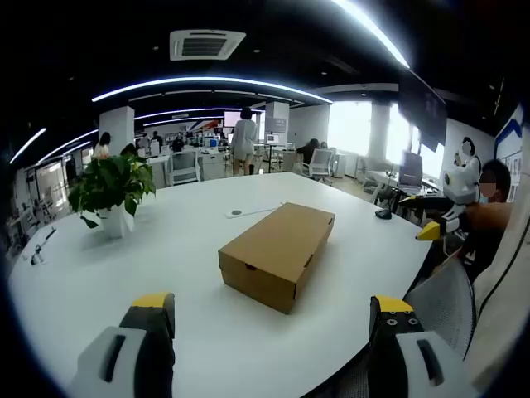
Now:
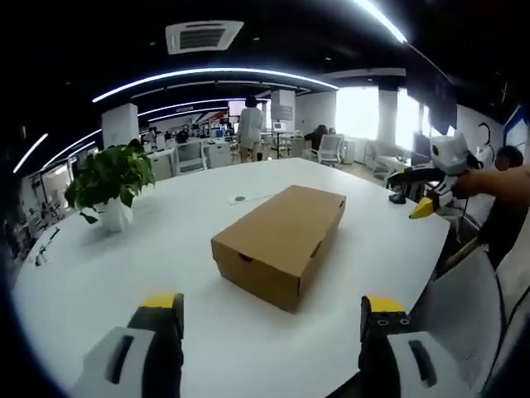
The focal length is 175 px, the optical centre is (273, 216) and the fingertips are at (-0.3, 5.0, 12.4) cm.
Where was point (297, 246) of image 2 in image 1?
[293, 257]
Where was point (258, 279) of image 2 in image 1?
[259, 286]
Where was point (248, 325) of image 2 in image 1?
[249, 325]
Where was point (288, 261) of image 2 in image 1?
[286, 269]
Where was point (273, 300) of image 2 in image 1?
[271, 303]
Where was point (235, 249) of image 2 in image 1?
[241, 259]
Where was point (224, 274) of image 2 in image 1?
[227, 282]
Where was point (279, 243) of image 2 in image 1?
[278, 255]
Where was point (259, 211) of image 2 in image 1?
[259, 227]
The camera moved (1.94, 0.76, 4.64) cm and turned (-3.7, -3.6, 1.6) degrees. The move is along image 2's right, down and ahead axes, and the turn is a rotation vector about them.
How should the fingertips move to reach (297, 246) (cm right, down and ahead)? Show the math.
In image 1: (293, 257)
Lens distortion: small
Corrected for the turn = (293, 257) rotated by (3.7, 3.6, -1.6) degrees = (305, 245)
Disparity in x = 305 - 297 = 8 px, too small to triangulate
Depth by eye ≈ 24.5 cm
Right of the camera = (x - centre x) * depth / focal length = (297 - 273) * 24.5 / 175 = 3.4 cm
Down from the camera = (y - centre y) * depth / focal length = (246 - 216) * 24.5 / 175 = 4.2 cm
From the fingertips = (right, down, depth) - fingertips = (3.4, 4.2, 24.5) - (-0.3, 5.0, 12.4) = (3.7, -0.8, 12.1) cm
Between the fingers? no
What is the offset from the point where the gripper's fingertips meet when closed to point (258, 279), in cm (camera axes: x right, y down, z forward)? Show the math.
In image 1: (259, 286)
Lens distortion: small
Corrected for the turn = (259, 286) rotated by (3.7, 3.6, -1.6) degrees = (272, 273)
Disparity in x = 272 - 258 = 14 px
Pixels from centre = 272 - 273 = -1 px
Depth = (focal length * move right - pixels from centre * move ahead) / disparity = (175 * 1.94 - (-1) * 4.64) / 14 = (339.5 - (-4.64)) / 14 = 344.14 / 14 = 24.6 cm
Right of the camera ≈ -2.2 cm
Down from the camera ≈ 9.4 cm
From the fingertips = (right, down, depth) - fingertips = (-2.2, 9.4, 24.6) - (-0.3, 5.0, 12.4) = (-1.9, 4.4, 12.2) cm
Between the fingers? no
